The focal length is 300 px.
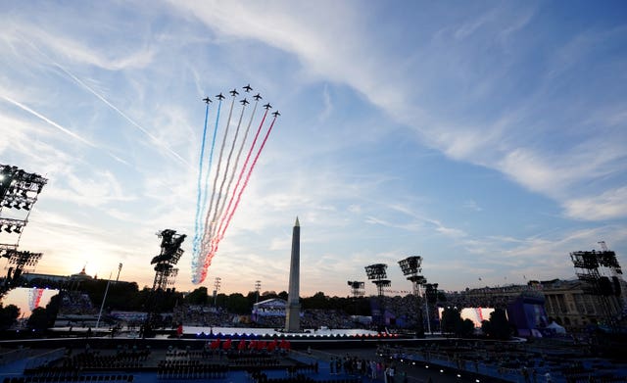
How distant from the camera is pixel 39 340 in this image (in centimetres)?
3422

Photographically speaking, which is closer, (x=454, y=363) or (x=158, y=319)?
(x=454, y=363)

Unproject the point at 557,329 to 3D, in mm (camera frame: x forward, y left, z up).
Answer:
(71812, -57903, -32723)

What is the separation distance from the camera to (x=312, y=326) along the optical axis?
7938 cm

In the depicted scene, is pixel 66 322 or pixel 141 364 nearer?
pixel 141 364

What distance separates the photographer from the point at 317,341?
47.5 metres

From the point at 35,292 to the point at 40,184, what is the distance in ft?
93.6

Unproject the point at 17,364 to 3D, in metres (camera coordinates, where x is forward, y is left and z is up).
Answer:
(24.22, 23.68, -13.85)

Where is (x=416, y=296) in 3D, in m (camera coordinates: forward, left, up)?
(67.25, -22.93, -23.25)

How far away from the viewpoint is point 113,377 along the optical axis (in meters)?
22.5

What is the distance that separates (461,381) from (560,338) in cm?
6357

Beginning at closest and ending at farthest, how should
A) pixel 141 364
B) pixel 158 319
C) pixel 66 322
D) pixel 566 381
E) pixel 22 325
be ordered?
pixel 566 381 → pixel 141 364 → pixel 22 325 → pixel 158 319 → pixel 66 322

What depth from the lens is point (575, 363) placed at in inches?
1187

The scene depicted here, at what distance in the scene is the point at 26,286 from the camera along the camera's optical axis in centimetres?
5638

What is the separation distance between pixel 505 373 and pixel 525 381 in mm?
2954

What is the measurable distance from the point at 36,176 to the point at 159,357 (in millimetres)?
23068

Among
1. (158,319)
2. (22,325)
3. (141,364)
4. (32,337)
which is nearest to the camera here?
(141,364)

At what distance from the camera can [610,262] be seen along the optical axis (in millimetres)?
49531

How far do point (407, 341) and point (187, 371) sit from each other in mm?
40008

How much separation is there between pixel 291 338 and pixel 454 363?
2604cm

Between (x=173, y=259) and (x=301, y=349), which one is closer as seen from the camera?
(x=301, y=349)

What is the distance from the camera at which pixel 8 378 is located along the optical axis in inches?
719

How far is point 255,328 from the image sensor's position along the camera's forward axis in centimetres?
6700
